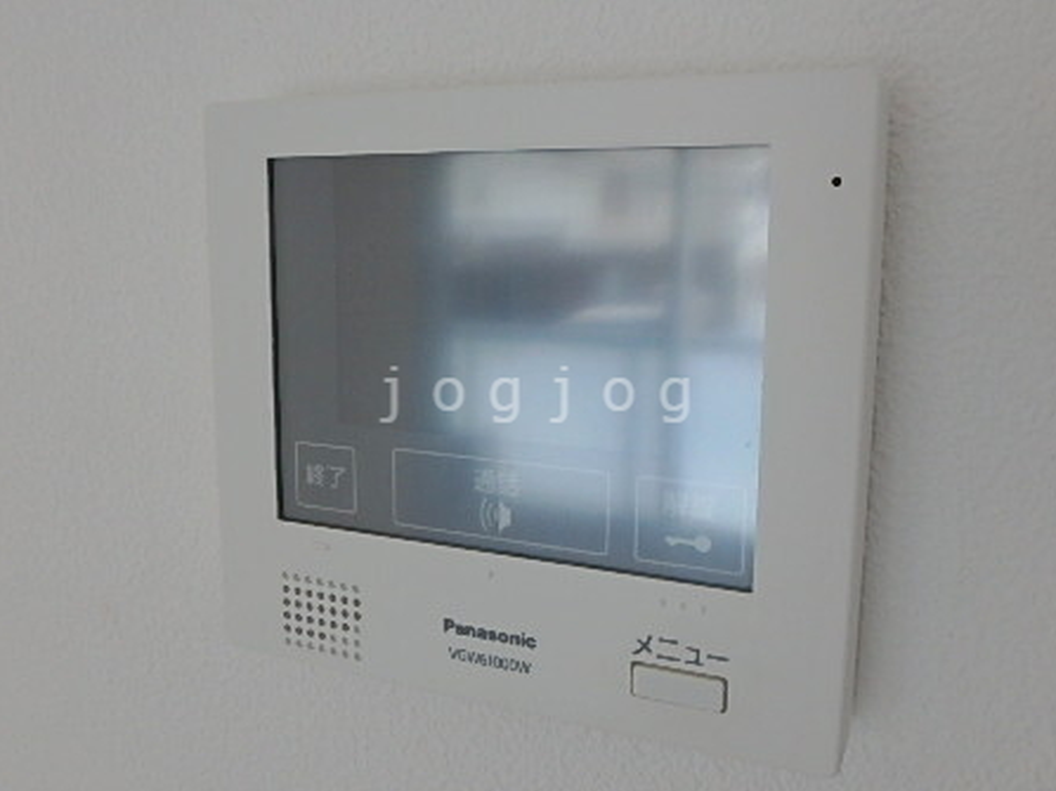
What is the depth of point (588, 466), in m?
0.197
